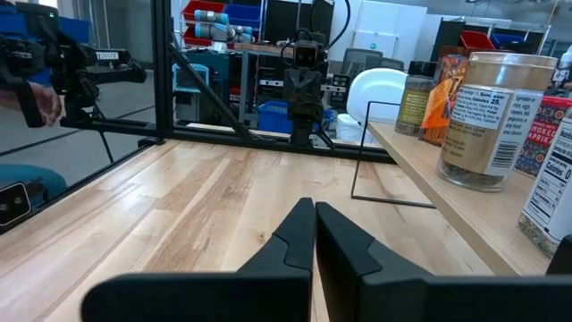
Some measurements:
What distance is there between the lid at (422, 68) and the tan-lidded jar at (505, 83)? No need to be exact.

approx. 20cm

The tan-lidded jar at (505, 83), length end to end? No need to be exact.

approx. 11cm

